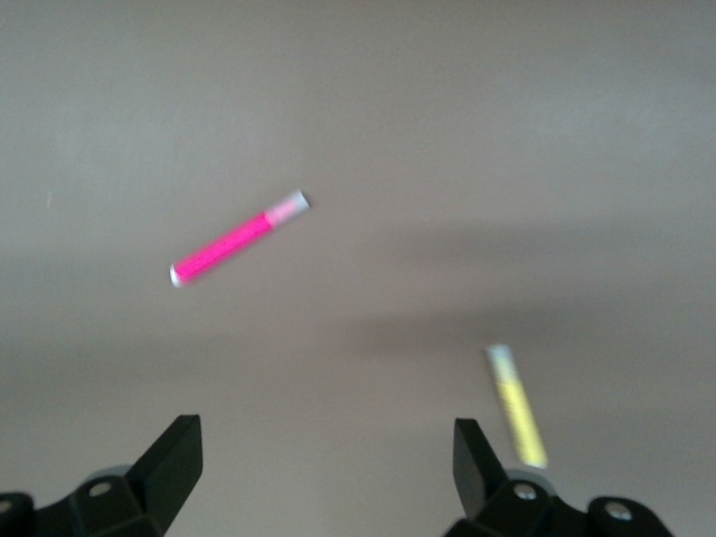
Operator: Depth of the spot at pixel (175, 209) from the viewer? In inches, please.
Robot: 14.5 in
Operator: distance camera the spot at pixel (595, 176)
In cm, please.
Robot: 38.1 cm
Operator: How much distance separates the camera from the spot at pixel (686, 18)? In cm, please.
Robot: 36.0 cm
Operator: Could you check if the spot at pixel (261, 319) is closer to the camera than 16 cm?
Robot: No
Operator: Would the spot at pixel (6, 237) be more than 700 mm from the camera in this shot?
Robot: No
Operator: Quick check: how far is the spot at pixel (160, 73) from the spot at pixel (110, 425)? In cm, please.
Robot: 31.8 cm
